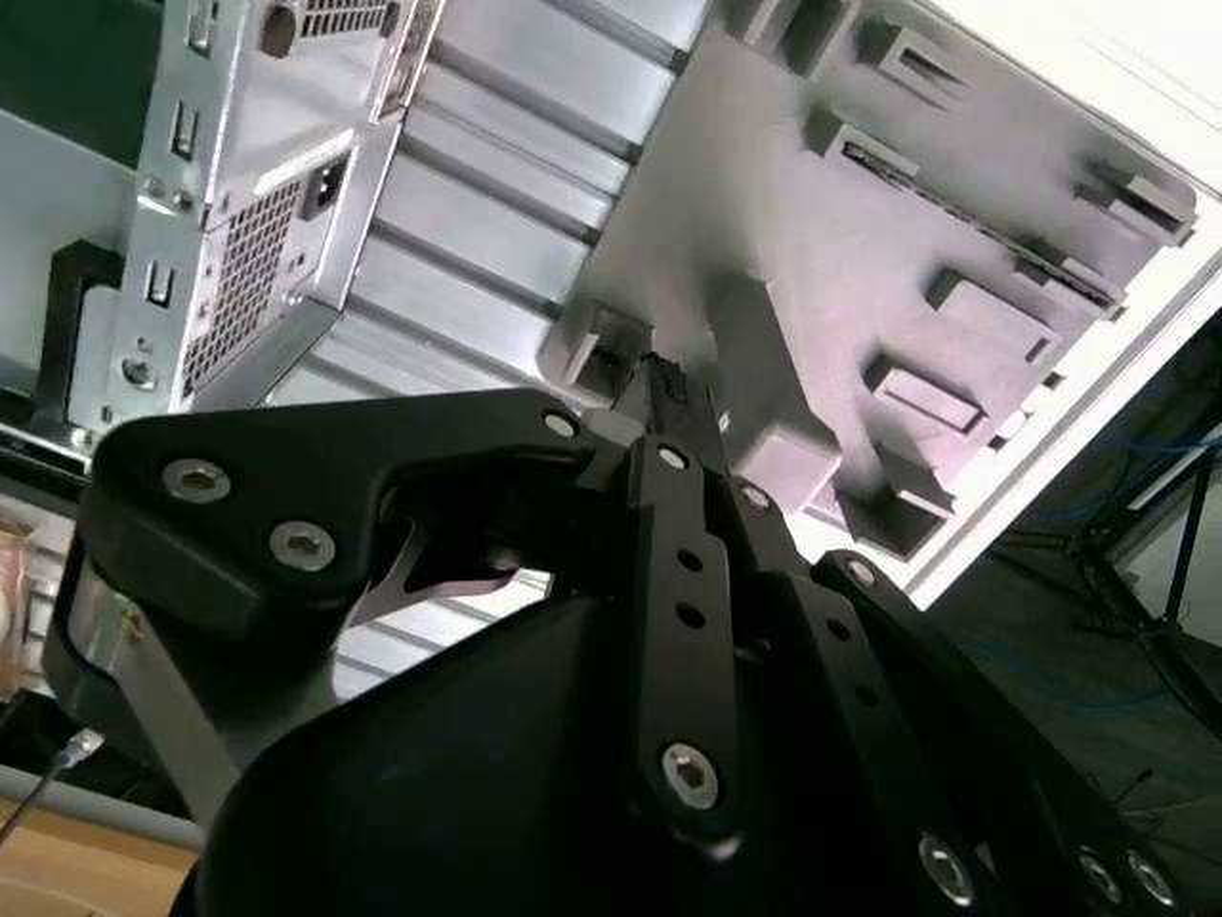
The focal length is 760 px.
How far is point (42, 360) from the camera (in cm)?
19.1
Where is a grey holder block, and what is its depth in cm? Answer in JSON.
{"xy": [951, 295], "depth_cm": 32.5}
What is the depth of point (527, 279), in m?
0.349
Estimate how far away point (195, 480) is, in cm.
7.7
